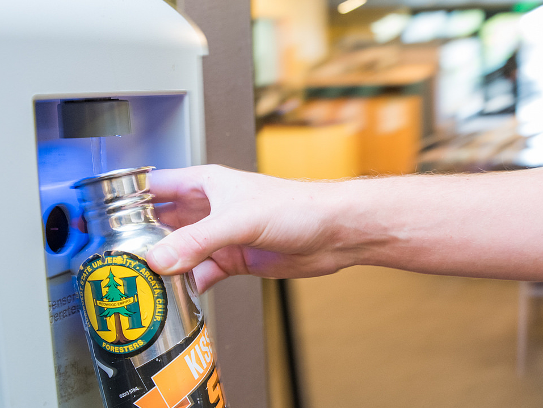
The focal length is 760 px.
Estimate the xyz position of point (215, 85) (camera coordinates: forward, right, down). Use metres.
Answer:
(1.00, -0.07, -0.15)

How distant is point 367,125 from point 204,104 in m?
6.92

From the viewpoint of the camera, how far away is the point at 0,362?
58cm

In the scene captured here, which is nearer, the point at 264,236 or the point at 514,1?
the point at 264,236

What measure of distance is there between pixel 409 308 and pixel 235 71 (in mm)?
3487

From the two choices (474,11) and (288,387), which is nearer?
(288,387)

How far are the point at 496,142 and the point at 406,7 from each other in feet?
14.8

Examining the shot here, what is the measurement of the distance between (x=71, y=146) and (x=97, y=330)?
0.62ft

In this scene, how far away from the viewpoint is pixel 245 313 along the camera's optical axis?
3.65 ft

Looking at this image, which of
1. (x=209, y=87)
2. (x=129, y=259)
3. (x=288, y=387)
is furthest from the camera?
(x=288, y=387)

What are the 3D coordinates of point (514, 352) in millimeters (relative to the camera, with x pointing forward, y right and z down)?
(3523, 1148, 700)

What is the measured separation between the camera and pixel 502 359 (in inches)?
136

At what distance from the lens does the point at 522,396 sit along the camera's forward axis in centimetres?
304

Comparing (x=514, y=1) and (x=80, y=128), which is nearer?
(x=80, y=128)

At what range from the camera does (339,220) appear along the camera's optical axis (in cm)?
75

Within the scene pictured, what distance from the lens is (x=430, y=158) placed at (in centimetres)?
438

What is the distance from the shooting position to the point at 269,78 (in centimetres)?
791

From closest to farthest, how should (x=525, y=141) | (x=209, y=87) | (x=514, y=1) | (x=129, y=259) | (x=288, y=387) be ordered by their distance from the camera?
(x=129, y=259), (x=209, y=87), (x=288, y=387), (x=525, y=141), (x=514, y=1)

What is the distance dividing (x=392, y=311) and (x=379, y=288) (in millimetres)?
538

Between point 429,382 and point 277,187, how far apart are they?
8.90ft

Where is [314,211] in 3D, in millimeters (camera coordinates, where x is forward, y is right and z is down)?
(734, 41, 8)

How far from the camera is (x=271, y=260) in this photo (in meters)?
0.80

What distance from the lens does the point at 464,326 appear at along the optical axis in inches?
155
